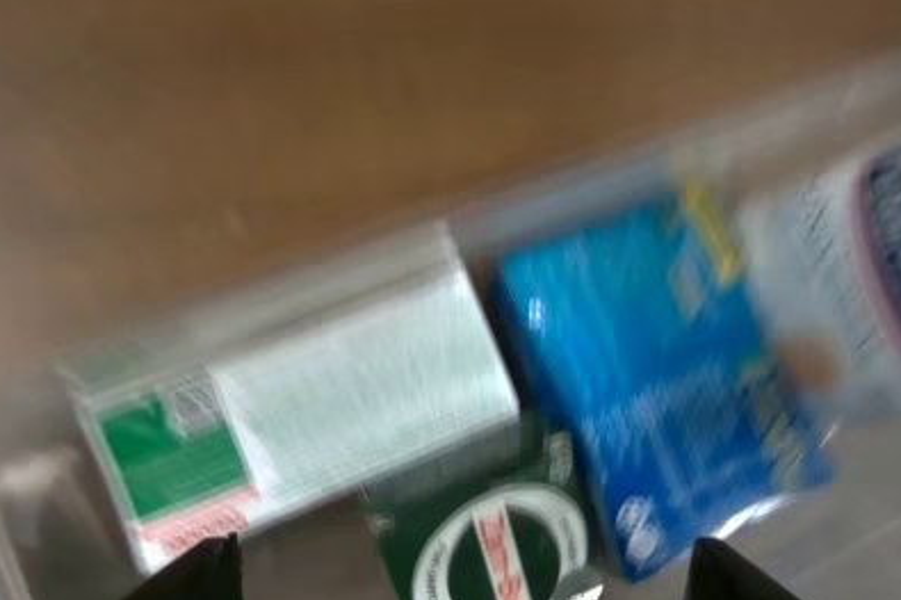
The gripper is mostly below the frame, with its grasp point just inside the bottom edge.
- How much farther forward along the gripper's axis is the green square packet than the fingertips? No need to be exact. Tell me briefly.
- Something like 8 cm.
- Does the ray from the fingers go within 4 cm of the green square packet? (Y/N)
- N
